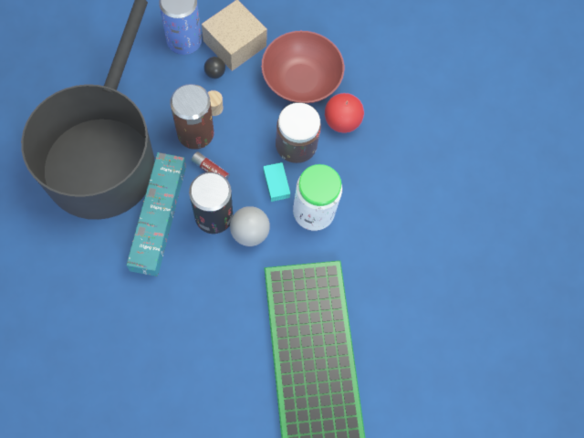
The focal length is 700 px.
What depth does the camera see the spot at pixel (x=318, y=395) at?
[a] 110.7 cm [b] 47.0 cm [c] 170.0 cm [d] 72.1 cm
[a]

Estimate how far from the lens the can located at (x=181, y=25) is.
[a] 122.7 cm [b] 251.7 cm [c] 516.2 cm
[a]

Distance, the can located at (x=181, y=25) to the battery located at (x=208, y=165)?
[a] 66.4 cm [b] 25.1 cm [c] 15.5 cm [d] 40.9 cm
[b]

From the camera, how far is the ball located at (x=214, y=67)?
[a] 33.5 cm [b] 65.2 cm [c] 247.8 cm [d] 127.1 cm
[d]

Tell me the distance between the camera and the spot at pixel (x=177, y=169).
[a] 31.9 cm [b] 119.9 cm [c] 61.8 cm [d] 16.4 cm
[b]

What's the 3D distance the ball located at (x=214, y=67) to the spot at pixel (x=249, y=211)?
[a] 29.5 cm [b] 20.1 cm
[a]

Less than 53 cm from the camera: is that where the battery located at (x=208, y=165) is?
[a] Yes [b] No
[b]

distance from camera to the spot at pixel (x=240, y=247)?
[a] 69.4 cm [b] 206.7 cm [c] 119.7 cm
[c]

